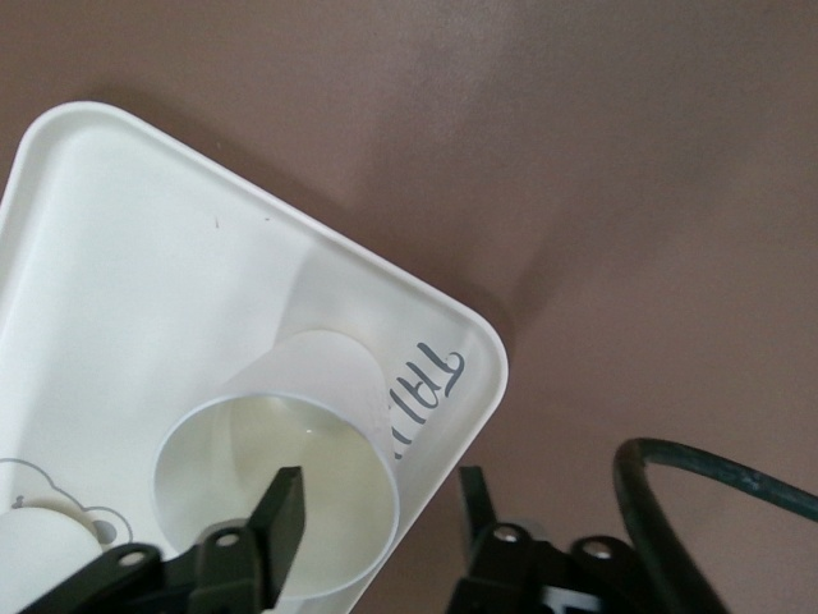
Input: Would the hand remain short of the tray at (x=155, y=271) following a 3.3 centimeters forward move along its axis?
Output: Yes.
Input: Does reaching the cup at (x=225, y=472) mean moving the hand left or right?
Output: left
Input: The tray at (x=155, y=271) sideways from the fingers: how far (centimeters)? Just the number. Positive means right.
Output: -10.1
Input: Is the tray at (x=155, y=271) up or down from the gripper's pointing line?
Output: up
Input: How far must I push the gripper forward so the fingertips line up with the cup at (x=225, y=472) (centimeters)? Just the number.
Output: 2.3
